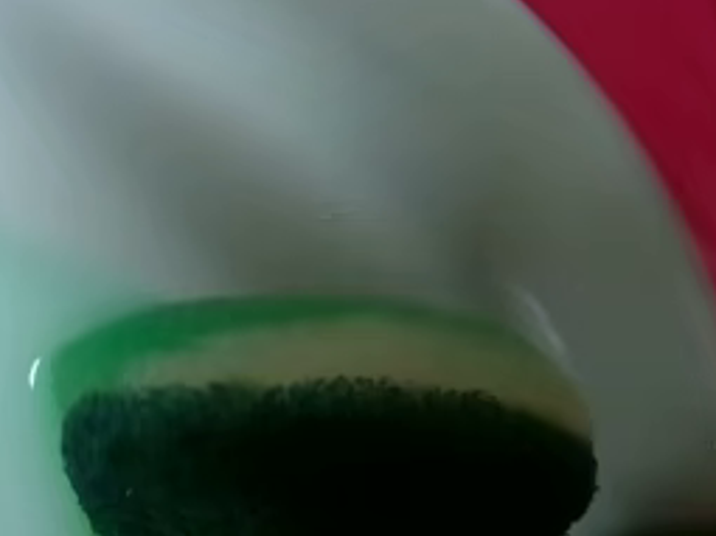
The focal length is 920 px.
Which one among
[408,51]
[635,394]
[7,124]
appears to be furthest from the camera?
[635,394]

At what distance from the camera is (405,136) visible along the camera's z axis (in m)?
0.11

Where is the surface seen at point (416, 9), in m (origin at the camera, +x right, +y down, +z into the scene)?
(0.007, -0.031, 0.112)

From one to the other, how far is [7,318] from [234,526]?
31 millimetres

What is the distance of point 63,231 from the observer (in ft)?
0.30

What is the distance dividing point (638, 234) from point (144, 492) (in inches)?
3.18

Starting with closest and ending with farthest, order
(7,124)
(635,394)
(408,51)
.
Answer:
(7,124) → (408,51) → (635,394)

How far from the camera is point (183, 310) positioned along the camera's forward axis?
0.10 metres

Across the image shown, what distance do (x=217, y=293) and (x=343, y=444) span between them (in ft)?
0.09

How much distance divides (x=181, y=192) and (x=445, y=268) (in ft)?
0.12

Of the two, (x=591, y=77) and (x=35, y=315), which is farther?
(x=591, y=77)

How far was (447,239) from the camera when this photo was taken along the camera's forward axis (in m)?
0.11

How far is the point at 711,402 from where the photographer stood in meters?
0.14

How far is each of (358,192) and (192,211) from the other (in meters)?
0.02

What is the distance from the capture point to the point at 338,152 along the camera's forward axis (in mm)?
105

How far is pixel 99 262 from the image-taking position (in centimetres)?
9.3

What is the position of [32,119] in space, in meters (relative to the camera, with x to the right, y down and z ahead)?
(-0.032, -0.014, 0.089)

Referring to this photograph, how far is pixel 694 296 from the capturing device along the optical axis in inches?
5.37

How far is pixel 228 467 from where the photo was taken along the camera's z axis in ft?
0.26

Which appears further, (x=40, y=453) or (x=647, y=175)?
(x=647, y=175)

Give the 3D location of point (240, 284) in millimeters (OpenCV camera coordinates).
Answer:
(-13, 2, 100)

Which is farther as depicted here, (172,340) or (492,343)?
(492,343)

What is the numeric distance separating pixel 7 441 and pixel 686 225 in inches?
3.83
